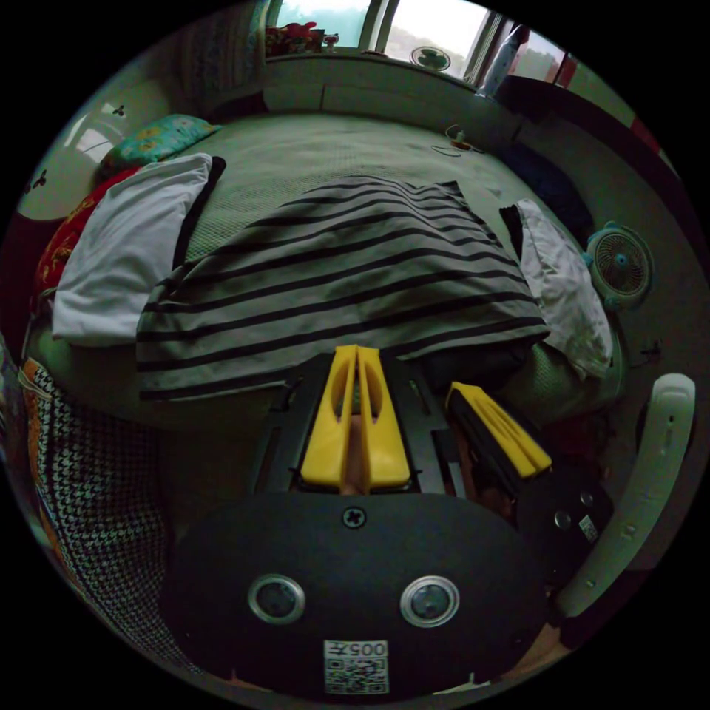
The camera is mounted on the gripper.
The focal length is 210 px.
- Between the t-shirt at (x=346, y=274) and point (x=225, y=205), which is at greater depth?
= point (x=225, y=205)
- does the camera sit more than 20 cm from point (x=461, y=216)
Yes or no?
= yes
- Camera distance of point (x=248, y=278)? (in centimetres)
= 26
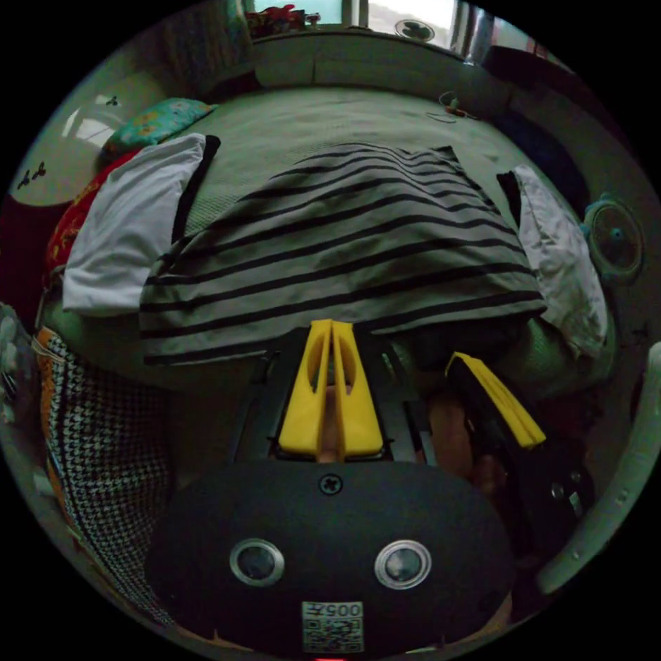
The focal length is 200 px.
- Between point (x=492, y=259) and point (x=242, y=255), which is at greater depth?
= point (x=242, y=255)
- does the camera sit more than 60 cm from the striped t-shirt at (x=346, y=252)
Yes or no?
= no
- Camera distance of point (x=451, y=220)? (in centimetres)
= 23
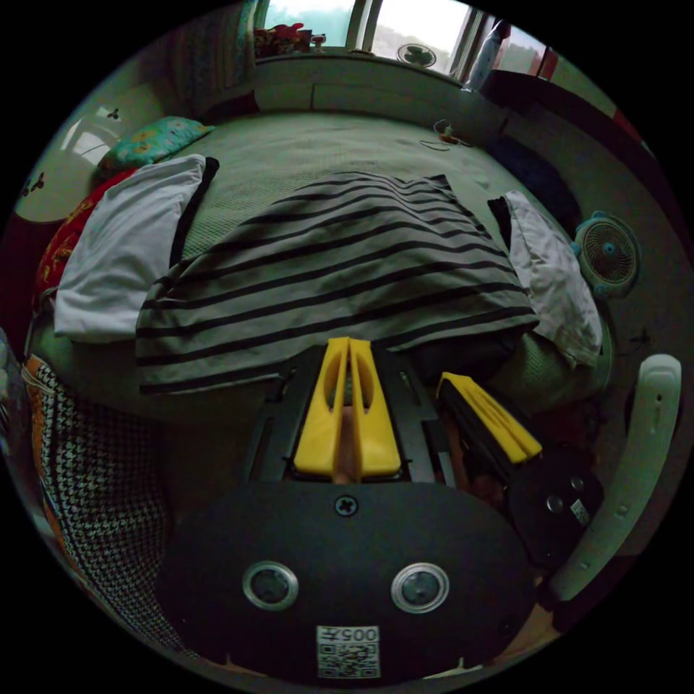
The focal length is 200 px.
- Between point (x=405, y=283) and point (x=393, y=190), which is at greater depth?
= point (x=393, y=190)
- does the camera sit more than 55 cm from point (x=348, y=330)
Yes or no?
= no
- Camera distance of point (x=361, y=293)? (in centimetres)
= 27
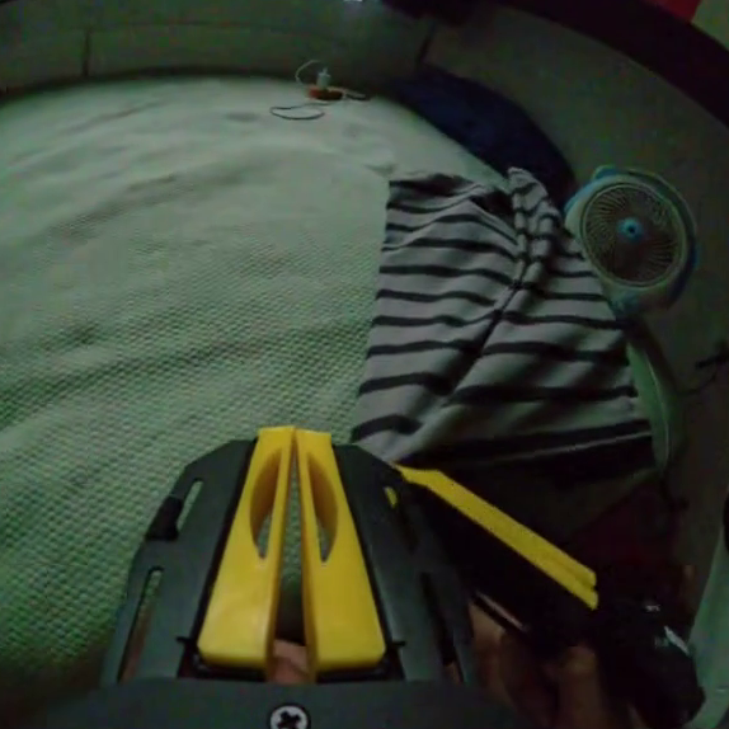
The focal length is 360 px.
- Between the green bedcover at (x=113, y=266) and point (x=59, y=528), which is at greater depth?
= green bedcover at (x=113, y=266)
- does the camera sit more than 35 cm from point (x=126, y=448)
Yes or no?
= no
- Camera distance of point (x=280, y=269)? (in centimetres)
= 41
